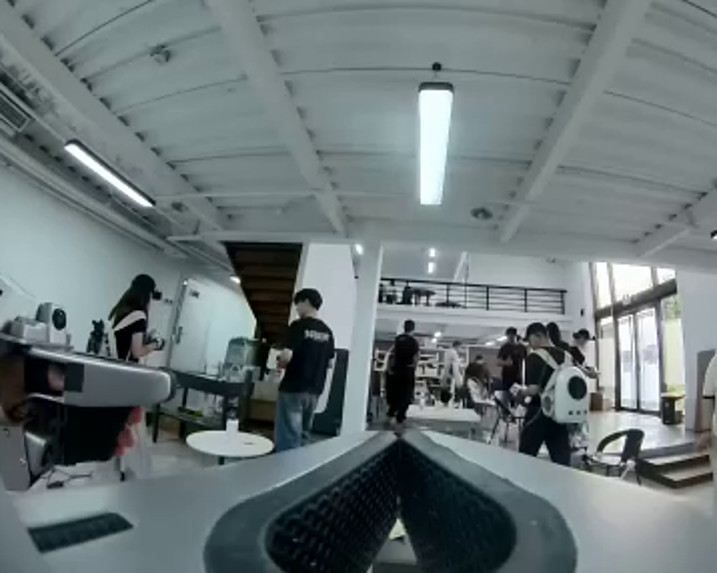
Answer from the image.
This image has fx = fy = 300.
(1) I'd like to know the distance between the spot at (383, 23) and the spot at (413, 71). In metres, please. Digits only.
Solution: 0.36
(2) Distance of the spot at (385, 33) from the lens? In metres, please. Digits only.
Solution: 1.36
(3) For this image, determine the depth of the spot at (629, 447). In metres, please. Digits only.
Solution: 1.97
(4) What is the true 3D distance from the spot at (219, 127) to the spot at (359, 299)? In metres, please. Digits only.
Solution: 2.18
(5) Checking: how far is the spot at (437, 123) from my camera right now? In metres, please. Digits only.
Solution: 1.58
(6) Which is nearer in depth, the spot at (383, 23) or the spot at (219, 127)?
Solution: spot at (383, 23)
